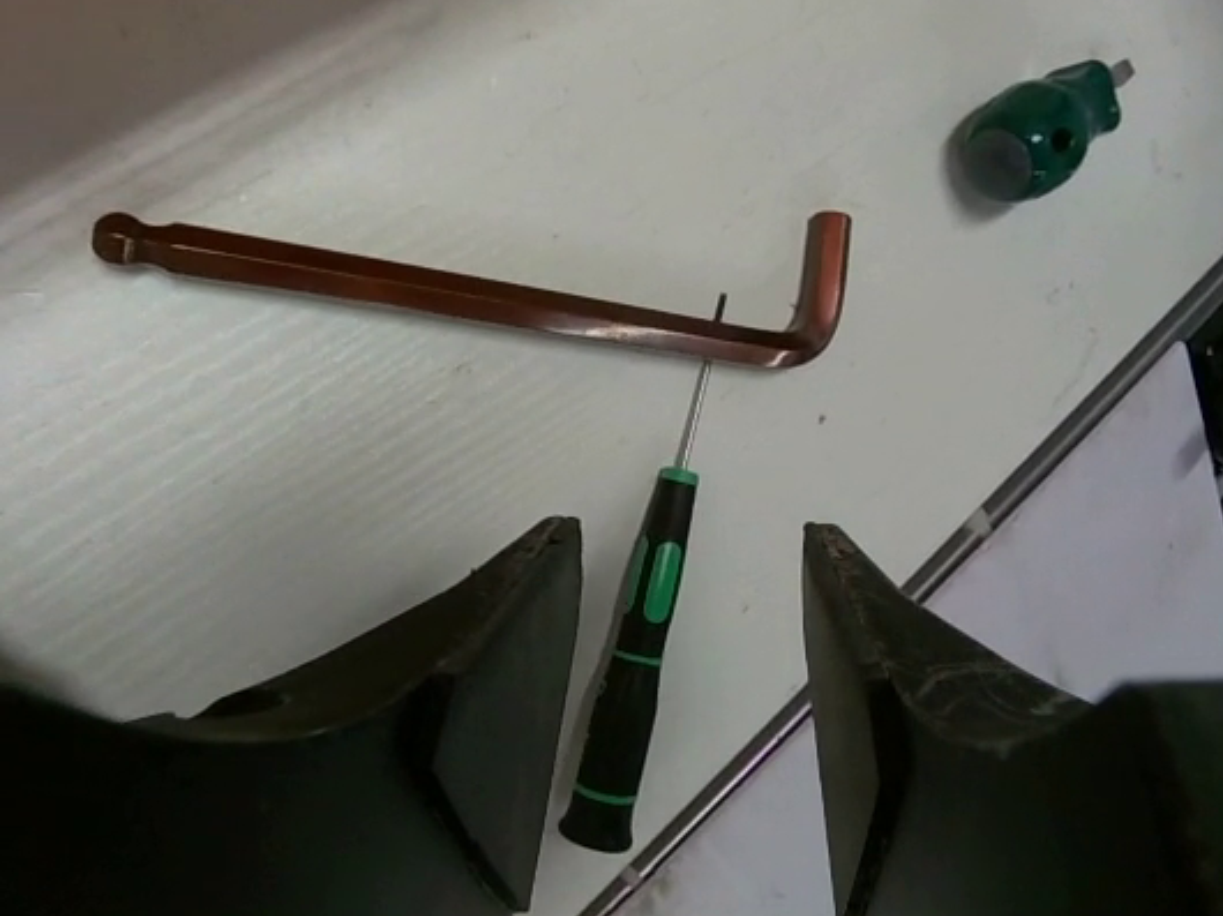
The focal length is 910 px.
Sweeping across the picture rightward, which of the black-green screwdriver at <628, 649> or the metal strip at <1085, 432> gets touched last?
Options: the metal strip | the black-green screwdriver
the metal strip
Suppose one were moved onto the camera's line of sight to the other, both keeping their distances. Which of the black-green screwdriver at <628, 649> or the metal strip at <1085, 432> would do the blocking?
Options: the black-green screwdriver | the metal strip
the black-green screwdriver
Suppose the picture is spun 180°: on which side of the stubby green screwdriver at <1044, 128> does the black-green screwdriver at <628, 649> land, right or left?
Options: right | left
right
